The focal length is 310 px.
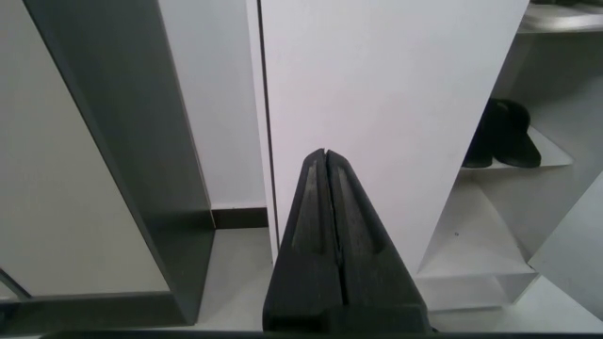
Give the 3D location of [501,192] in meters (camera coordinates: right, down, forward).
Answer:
(0.441, 0.043, 0.674)

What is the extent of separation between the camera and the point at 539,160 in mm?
483

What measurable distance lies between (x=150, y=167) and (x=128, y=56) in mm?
155

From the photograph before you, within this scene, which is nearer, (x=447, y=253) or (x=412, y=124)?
(x=412, y=124)

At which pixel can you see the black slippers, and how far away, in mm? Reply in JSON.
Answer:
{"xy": [505, 137], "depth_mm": 521}

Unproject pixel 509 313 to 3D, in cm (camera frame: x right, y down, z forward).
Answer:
(45.8, 30.5, 67.4)

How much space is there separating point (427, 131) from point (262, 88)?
196 mm

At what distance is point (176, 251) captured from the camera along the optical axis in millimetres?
564

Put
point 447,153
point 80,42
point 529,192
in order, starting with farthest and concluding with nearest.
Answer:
point 529,192, point 447,153, point 80,42

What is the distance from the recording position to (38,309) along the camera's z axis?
64.2 cm

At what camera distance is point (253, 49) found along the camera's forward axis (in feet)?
0.95

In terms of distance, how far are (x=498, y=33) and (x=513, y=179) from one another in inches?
17.54

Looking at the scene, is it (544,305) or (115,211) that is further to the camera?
(544,305)

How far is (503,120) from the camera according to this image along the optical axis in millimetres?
547

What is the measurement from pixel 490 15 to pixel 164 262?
535mm

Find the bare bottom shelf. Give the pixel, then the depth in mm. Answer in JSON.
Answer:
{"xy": [471, 234], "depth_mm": 648}

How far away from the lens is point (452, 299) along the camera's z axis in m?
0.67

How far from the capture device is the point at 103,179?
0.38 meters

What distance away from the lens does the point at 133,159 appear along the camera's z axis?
0.41 m
